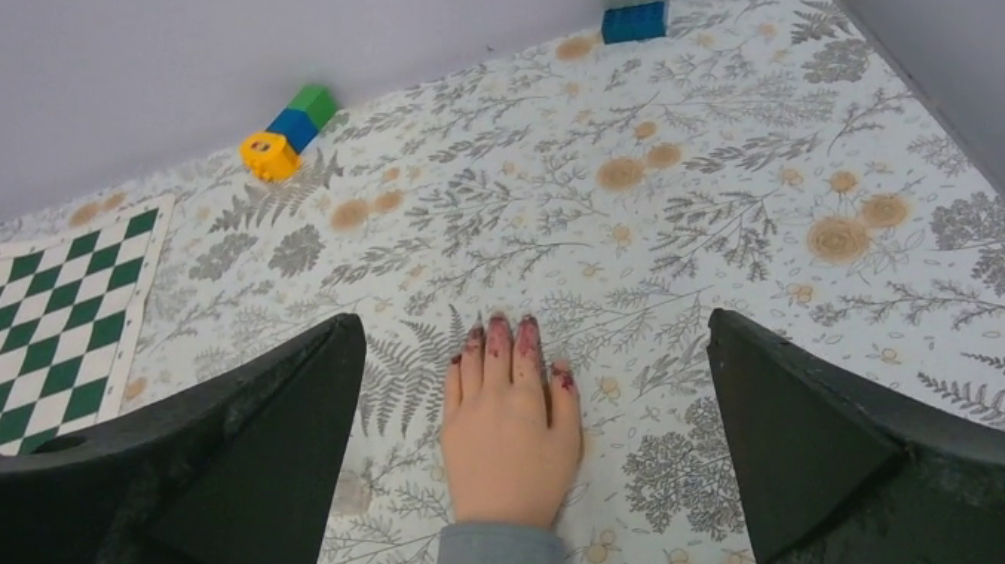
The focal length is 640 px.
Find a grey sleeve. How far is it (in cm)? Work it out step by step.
Location: (502, 560)
Edge pixels: (438, 559), (564, 559)
Apparent size = 564 - 438 = 126 px
Actual size ≈ 7.0 cm
Depth = focal length · actual size / apparent size = 640 · 7.0 / 126 = 35.6 cm
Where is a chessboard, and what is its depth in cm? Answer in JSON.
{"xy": [21, 330], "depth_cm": 65.0}
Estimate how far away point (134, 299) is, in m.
0.63
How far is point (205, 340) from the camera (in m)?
0.57
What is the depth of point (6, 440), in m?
0.56
